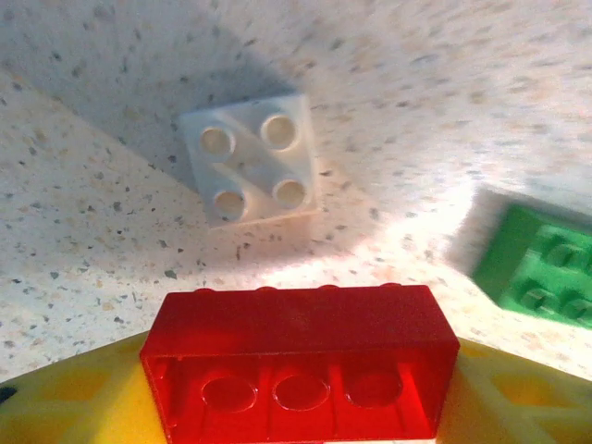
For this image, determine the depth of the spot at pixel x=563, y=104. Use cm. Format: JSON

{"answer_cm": 11.2}

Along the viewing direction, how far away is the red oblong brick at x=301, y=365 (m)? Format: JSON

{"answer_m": 0.076}

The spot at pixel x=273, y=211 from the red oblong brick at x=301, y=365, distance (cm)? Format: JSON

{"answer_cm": 4.0}

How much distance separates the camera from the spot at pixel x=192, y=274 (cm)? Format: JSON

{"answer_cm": 12.5}

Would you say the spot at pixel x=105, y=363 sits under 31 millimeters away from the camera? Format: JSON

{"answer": false}

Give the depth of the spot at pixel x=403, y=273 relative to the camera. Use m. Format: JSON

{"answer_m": 0.131}

